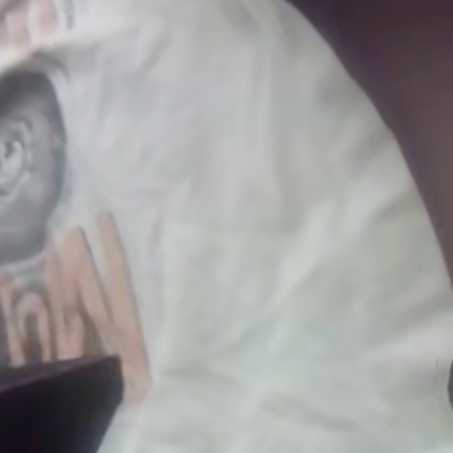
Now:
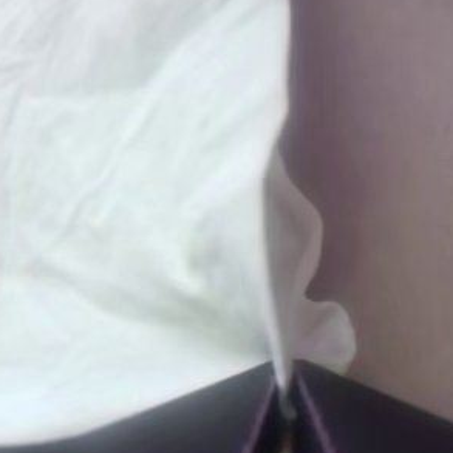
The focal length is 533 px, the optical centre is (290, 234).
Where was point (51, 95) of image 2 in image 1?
[199, 225]
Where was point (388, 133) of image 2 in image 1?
out of view
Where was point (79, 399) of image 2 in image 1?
out of view
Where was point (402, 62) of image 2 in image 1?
out of view
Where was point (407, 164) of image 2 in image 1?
out of view
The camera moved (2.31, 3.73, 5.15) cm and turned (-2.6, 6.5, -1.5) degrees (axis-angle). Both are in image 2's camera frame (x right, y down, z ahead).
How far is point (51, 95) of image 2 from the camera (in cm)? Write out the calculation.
Match in image 1: (199, 225)
Lens distortion: too large to triangulate
Estimated depth: about 18.6 cm
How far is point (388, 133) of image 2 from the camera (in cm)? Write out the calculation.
Match in image 1: out of view, so can't triangulate
Estimated depth: about 13.5 cm
